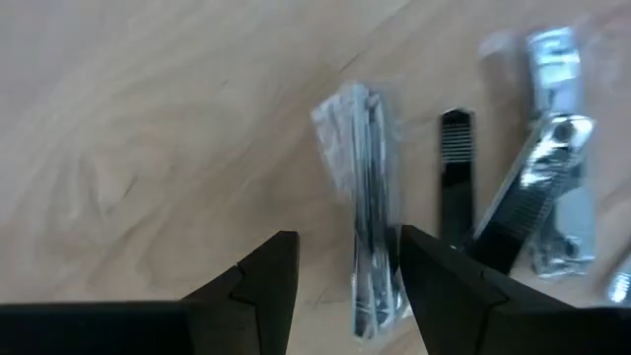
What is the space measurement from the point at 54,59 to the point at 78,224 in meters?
0.056

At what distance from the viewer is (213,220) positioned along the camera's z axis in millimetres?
115

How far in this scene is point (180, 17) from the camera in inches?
3.85

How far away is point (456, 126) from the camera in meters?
0.109

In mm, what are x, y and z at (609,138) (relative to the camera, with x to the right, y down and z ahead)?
(106, -15, 114)

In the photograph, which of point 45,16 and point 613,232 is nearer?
point 45,16

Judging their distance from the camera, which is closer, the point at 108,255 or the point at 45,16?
the point at 45,16

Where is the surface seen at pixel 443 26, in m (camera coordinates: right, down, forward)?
(0.040, -0.050, 0.102)

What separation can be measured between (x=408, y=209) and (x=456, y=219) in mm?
17

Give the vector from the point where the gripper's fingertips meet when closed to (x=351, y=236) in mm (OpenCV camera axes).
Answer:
(2, 2, 10)

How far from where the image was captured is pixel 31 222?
11.2cm

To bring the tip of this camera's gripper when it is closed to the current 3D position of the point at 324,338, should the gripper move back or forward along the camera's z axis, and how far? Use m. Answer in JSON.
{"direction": "forward", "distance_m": 0.021}

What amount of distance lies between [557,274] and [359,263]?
2.89 inches

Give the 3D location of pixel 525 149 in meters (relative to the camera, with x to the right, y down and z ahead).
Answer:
(0.068, -0.010, 0.103)

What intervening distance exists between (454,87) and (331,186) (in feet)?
0.175

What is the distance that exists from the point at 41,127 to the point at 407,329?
15.2cm

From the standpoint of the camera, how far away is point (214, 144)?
108 millimetres

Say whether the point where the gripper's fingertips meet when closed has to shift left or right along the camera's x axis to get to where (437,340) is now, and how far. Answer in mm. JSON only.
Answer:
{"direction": "right", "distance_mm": 20}

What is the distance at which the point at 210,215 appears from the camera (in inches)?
4.51

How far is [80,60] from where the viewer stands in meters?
0.100

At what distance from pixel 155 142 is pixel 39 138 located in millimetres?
38

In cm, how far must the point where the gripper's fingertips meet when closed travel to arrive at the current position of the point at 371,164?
2.6

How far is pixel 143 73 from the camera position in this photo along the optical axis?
0.101 metres

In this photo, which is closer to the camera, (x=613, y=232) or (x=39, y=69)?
(x=39, y=69)

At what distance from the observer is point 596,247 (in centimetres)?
12.2
